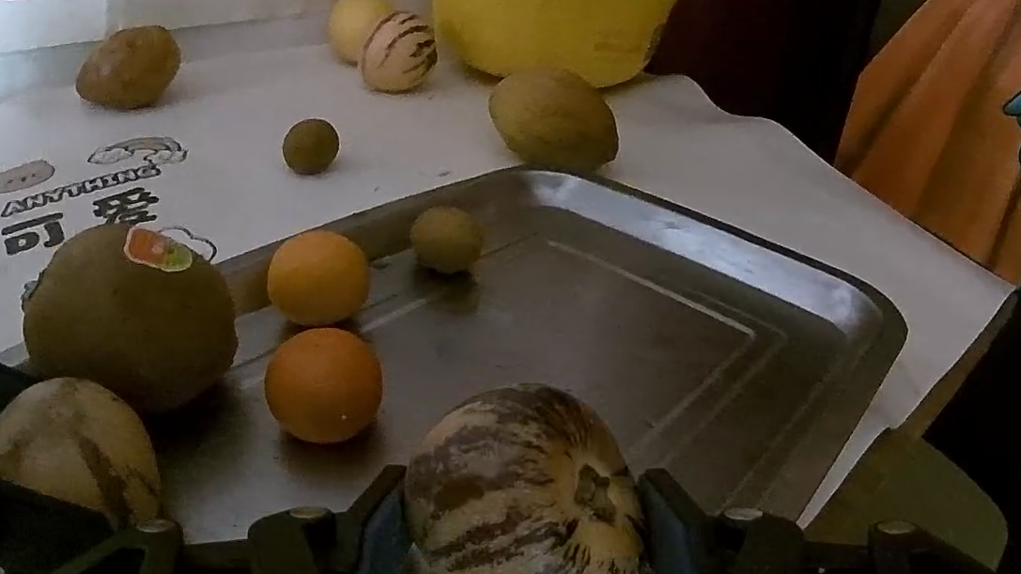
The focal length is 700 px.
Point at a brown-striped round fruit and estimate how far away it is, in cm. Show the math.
Location: (520, 497)
Edge pixels: (422, 552), (625, 464)
Size in the image = √((625 − 422)² + (552 − 464)²) = 221 px
Real size ≈ 4.1 cm
Depth = focal length × real size / size in the image = 700 × 4.1 / 221 = 13.0 cm
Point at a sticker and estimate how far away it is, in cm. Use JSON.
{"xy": [145, 247], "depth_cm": 17.8}
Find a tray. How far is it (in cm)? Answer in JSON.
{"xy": [730, 357], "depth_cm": 24.7}
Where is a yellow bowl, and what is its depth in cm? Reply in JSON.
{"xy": [510, 13], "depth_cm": 43.3}
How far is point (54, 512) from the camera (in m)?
0.114
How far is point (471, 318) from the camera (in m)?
0.254
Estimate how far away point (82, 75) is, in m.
0.365
